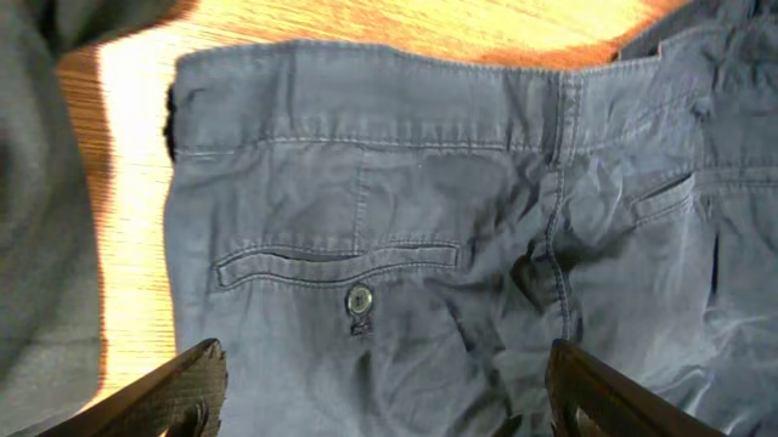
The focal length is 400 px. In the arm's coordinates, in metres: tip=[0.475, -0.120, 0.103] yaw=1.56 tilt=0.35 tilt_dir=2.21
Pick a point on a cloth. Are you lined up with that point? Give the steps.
Cloth: pixel (50, 289)
Where the gripper would land: (327, 235)
Offset right in the image ≈ -0.116 m
Offset up in the image ≈ -0.013 m
Image right, in the arm's axes = (cos(yaw), sin(yaw)) = (cos(1.56), sin(1.56)) = (0.011, 1.000)
Image up, in the arm's axes = (-sin(yaw), cos(yaw)) = (-1.000, 0.011)
Move = offset right · image right + offset up · image up = -0.116 · (0.011, 1.000) + (-0.013) · (-1.000, 0.011) = (0.012, -0.116) m
New position = tip + move = (0.475, -0.120) + (0.012, -0.116) = (0.487, -0.236) m
Length of the move = √(0.012² + (-0.116)²) = 0.117 m
Lined up (within 0.02 m)? 0.117 ≥ 0.02, so no
